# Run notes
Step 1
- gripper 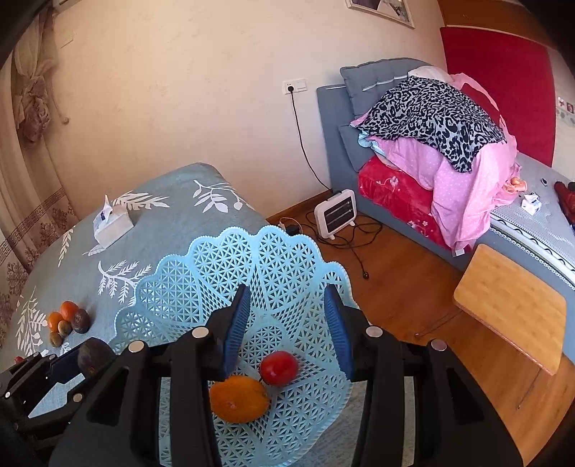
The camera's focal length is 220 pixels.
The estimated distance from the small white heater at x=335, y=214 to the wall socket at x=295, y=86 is 87 cm.
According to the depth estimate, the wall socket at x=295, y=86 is 119 cm from the camera.
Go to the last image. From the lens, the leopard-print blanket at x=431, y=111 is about 80 cm away.
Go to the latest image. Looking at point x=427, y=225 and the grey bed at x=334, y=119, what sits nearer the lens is point x=427, y=225.
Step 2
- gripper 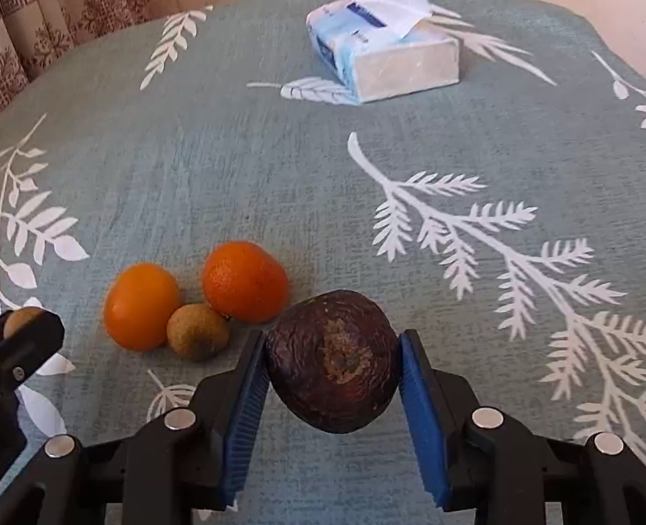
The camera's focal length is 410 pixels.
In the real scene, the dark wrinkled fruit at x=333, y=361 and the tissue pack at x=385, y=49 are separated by 24 cm, point to point.
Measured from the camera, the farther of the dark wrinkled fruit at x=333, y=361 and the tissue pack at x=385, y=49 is the tissue pack.
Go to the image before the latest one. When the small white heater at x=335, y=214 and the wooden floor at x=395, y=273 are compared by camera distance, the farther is the small white heater.
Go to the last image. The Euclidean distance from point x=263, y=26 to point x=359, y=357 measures 42 cm.
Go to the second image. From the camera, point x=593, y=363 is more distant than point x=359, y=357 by 4 cm.
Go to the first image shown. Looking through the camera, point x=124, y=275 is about 29 cm away.
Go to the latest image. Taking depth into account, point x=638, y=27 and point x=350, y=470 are 142 cm apart.
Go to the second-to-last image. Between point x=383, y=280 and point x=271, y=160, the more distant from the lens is point x=271, y=160.
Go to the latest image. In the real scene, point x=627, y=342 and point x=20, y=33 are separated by 79 cm, point to point.
